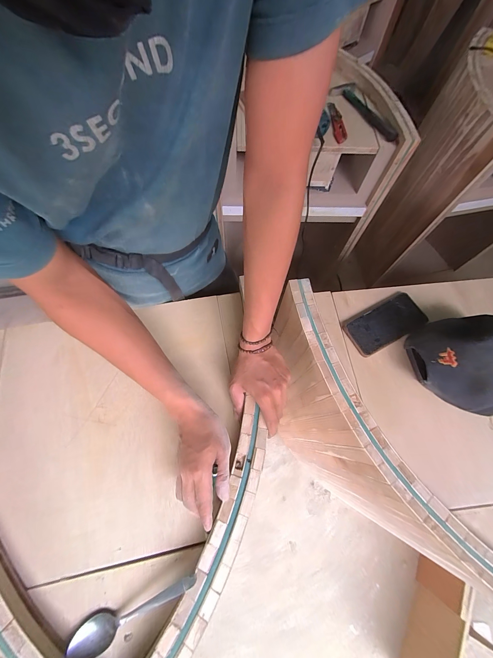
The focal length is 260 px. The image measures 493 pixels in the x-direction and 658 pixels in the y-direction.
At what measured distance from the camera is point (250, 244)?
1.054 feet

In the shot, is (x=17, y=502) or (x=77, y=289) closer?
(x=77, y=289)

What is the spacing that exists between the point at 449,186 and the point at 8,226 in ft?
4.62

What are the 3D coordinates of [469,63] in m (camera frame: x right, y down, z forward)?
(0.885, -1.052, 1.020)

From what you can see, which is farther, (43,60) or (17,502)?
(17,502)

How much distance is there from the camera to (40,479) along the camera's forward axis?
41.2 centimetres

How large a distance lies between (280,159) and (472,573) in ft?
1.93

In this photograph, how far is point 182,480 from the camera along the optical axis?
0.35m

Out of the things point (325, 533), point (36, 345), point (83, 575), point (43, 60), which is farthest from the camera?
point (325, 533)

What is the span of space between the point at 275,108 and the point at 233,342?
0.37m

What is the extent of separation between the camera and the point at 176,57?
176 millimetres

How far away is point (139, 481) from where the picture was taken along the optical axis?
0.41 meters

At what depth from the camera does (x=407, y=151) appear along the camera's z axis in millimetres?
794

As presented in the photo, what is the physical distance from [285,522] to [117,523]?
40.56 inches

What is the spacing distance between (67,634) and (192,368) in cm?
39.0

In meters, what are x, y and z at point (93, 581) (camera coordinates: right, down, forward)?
(-0.218, 0.360, 0.367)

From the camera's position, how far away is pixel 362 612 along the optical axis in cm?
104.8

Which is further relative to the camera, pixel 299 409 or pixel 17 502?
pixel 299 409

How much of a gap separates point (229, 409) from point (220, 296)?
23.1 cm

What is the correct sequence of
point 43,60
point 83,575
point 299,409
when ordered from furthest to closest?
1. point 299,409
2. point 83,575
3. point 43,60

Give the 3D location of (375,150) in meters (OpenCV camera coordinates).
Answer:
(0.397, -0.551, 0.795)

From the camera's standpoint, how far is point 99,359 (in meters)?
0.48

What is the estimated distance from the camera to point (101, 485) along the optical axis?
0.41 metres
